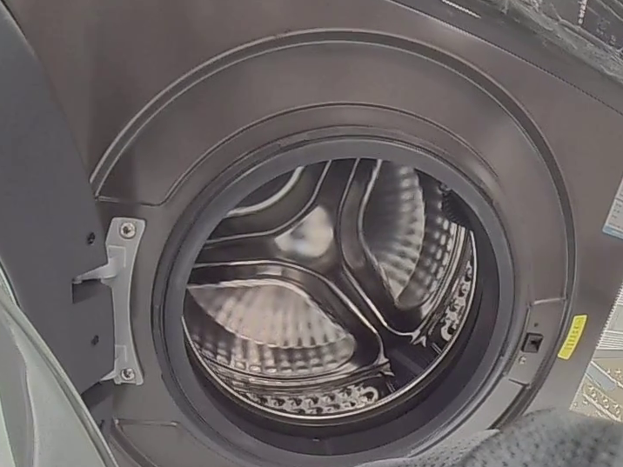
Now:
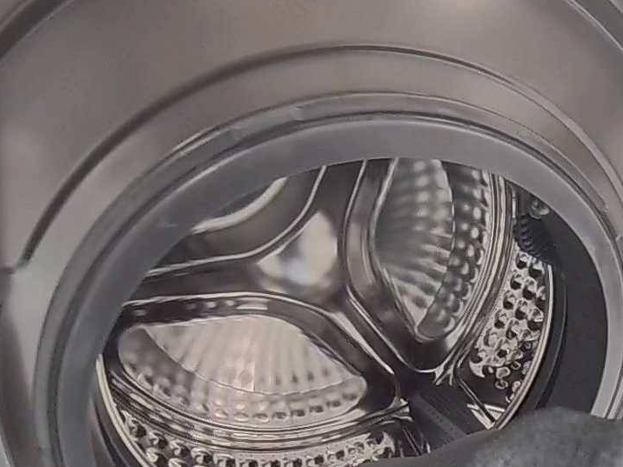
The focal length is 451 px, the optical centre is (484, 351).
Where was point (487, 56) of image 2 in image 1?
[402, 103]
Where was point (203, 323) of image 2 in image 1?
[236, 288]
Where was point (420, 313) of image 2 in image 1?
[399, 287]
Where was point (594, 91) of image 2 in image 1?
[468, 117]
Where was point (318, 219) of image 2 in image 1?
[319, 210]
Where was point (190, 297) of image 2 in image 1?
[228, 264]
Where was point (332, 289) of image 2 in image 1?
[330, 264]
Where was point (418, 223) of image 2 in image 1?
[400, 218]
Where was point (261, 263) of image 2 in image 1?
[277, 240]
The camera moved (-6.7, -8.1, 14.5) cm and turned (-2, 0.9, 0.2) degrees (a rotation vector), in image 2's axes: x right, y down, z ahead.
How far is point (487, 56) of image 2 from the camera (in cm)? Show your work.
Same point in image 1: (402, 103)
Lens distortion: too large to triangulate
Depth by eye ≈ 15.3 cm
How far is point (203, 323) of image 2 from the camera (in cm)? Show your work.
Same point in image 1: (236, 288)
Lens distortion: too large to triangulate
Depth by eye ≈ 41.3 cm
